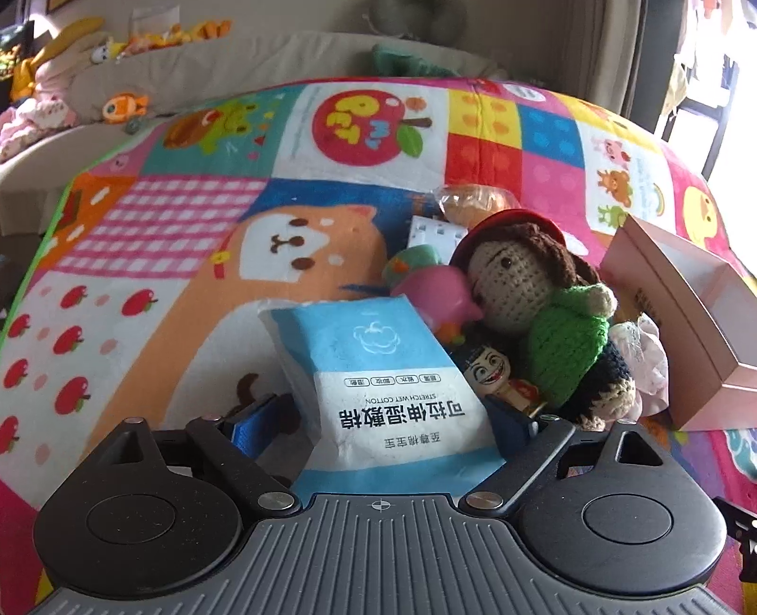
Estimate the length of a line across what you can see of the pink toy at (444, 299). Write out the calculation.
True size ≈ 4.0 cm
Endpoints: (413, 271), (467, 321)
Apparent size = sqrt((467 - 413)^2 + (321 - 271)^2) = 74 px
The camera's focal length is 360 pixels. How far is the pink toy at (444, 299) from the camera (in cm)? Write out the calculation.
Distance = focal length * true size / apparent size = 360 * 4.0 / 74 = 19.5 cm
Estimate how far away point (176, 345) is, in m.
0.186
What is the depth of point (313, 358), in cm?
12.8
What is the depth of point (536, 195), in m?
0.396
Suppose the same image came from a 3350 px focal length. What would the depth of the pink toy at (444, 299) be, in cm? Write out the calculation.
Distance = focal length * true size / apparent size = 3350 * 4.0 / 74 = 181.1 cm
